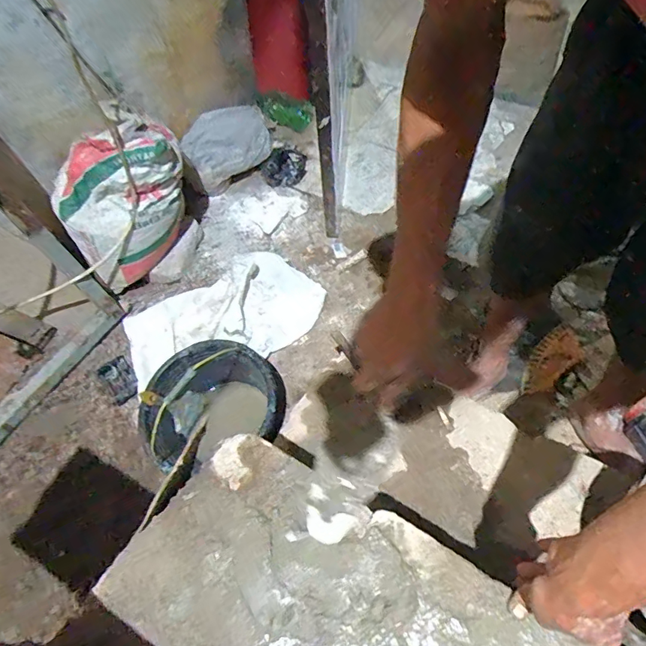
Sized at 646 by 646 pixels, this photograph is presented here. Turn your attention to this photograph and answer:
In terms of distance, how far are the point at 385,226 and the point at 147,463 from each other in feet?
2.958

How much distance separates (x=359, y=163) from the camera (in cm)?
149.5

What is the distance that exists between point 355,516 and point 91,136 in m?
0.992

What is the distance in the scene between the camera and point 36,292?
115.3cm

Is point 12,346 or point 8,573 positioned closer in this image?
point 8,573

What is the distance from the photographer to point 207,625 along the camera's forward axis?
482 mm

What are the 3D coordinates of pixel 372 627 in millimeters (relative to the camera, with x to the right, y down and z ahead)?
(50, 308, 467)

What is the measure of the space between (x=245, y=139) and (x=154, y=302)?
22.61 inches

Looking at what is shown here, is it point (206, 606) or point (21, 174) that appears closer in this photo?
point (206, 606)

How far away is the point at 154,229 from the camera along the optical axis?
1.160 m

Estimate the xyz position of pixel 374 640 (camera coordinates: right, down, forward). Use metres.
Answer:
(0.052, 0.317, 0.461)

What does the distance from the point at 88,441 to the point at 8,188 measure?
609mm

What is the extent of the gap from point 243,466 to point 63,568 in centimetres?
73.2

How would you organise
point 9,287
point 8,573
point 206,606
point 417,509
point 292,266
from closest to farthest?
1. point 206,606
2. point 417,509
3. point 8,573
4. point 9,287
5. point 292,266

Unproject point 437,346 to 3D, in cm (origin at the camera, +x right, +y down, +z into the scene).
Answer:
(29.6, 6.0, 119.2)

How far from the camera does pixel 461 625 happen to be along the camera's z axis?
465 mm

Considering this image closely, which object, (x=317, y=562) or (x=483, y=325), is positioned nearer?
(x=317, y=562)

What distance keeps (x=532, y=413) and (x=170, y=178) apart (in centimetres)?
101.5

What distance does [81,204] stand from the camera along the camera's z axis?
1048 millimetres

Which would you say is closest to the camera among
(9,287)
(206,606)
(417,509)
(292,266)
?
(206,606)

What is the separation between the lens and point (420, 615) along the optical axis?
1.540 feet

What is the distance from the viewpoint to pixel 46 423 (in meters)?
1.151

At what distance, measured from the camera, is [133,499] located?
109.3 cm
